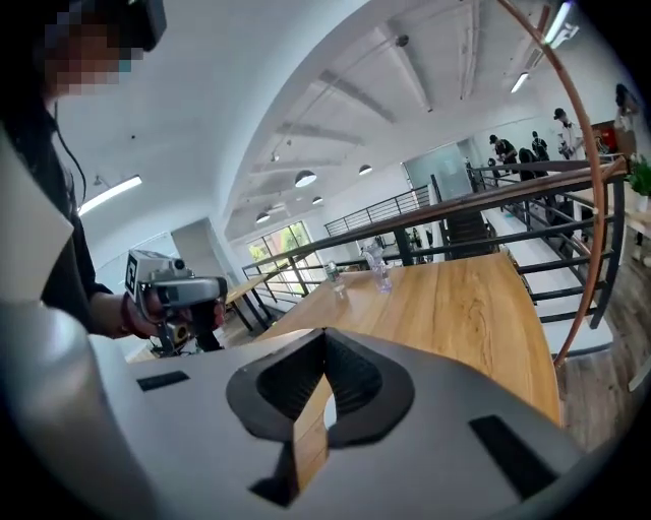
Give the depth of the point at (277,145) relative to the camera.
~312.9 centimetres

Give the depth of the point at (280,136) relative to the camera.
~285.4 centimetres

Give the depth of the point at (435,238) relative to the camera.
~308.5 centimetres

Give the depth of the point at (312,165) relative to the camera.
~465.2 centimetres

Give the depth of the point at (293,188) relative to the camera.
~598.7 centimetres

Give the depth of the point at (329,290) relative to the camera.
~83.5 centimetres

